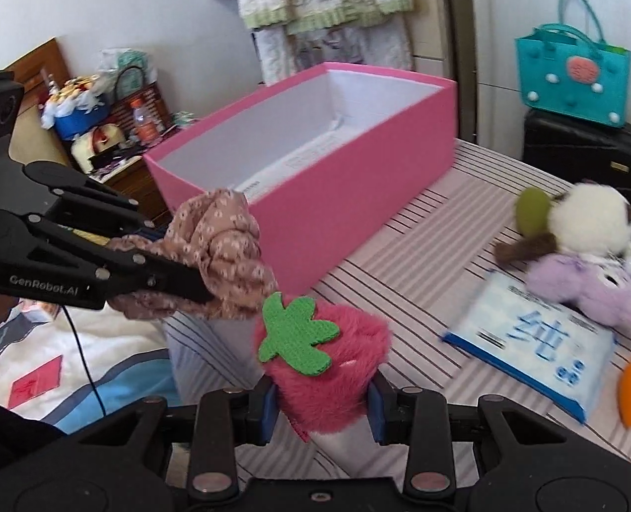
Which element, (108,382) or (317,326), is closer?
(317,326)

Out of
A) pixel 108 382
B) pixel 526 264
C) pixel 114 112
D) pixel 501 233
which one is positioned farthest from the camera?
pixel 114 112

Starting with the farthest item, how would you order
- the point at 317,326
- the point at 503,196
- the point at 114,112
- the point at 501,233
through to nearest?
the point at 114,112, the point at 503,196, the point at 501,233, the point at 317,326

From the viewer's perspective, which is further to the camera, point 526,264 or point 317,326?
point 526,264

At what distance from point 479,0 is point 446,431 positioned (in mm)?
1209

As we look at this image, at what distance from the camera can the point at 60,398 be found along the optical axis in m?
0.555

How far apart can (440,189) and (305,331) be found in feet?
1.059

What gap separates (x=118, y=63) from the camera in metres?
1.091

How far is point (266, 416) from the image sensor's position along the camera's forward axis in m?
0.095

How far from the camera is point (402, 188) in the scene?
0.367 metres

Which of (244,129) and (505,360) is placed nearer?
(505,360)

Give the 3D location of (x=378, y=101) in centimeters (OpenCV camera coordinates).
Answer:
(8.2, -20.5, 45.6)

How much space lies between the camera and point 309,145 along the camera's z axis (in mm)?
519

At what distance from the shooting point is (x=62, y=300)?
138 millimetres

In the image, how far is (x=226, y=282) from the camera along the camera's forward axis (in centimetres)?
19.4

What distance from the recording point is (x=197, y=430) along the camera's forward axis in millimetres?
72

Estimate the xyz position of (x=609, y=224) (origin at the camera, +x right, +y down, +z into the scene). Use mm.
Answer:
(240, -33, 234)

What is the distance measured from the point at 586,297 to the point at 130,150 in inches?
50.70

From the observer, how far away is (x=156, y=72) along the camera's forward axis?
1.235 metres

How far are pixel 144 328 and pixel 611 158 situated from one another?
1.146 metres

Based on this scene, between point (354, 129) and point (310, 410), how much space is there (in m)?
0.472

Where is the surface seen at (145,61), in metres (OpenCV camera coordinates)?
(-0.642, -0.758, 1.167)

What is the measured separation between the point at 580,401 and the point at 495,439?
7.55 inches
